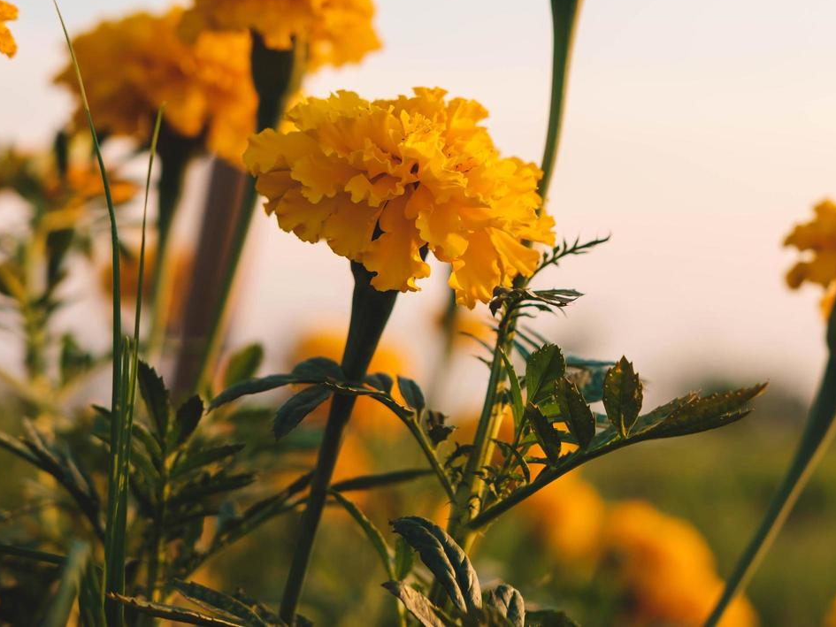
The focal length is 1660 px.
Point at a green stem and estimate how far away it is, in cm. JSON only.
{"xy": [503, 340], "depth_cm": 34.3}
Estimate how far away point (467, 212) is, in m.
0.334
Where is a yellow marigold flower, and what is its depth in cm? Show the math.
Position in the image: (403, 189)
Edge pixels: (249, 140), (551, 239)
Span in pixels = sqrt((551 - 249)^2 + (239 - 140)^2) = 318 px
Real span: about 6.4 cm
Depth = focal length * real span / span in pixels = 1660 * 6.4 / 318 = 33.4 cm
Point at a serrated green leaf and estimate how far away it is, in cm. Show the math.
Position in the image: (703, 414)
Edge pixels: (639, 438), (763, 391)
Span in pixels = sqrt((763 - 639)^2 + (438 - 391)^2) = 133 px
Real span: about 2.6 cm
Depth = focal length * real span / span in pixels = 1660 * 2.6 / 133 = 32.5 cm
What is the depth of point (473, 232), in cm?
33.8
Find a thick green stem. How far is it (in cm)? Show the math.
Position in the image: (268, 115)
Edge pixels: (197, 391), (283, 50)
Span in pixels = sqrt((283 - 197)^2 + (391 - 50)^2) = 352 px
Real span: about 9.5 cm
Depth = focal length * real span / span in pixels = 1660 * 9.5 / 352 = 44.8 cm
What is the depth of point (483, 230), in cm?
33.9
